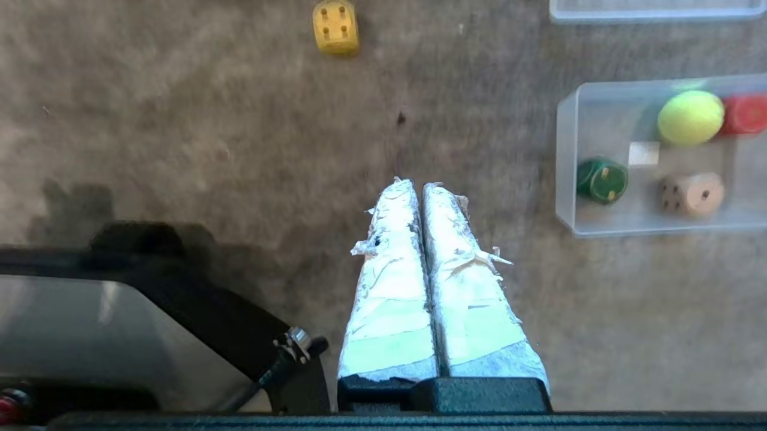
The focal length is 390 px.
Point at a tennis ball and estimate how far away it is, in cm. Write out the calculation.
Location: (691, 118)
Edges: (691, 91), (691, 145)
Size in pixels = 145 - 91 = 54 px
True size: about 6.6 cm
Depth = focal length * true size / size in pixels = 390 * 6.6 / 54 = 47.7 cm
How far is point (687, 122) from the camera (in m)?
0.472
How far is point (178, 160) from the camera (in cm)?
54.4
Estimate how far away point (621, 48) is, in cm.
50.8
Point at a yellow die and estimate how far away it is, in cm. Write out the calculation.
Location: (334, 18)
Edges: (314, 27), (357, 27)
Size in pixels = 357 - 314 = 43 px
True size: about 5.3 cm
Depth = focal length * true size / size in pixels = 390 * 5.3 / 43 = 48.1 cm
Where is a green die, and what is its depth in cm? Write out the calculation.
Location: (603, 175)
Edges: (592, 201), (609, 160)
Size in pixels = sqrt((609 - 592)^2 + (201 - 160)^2) = 44 px
True size: about 5.4 cm
Depth = focal length * true size / size in pixels = 390 * 5.4 / 44 = 47.9 cm
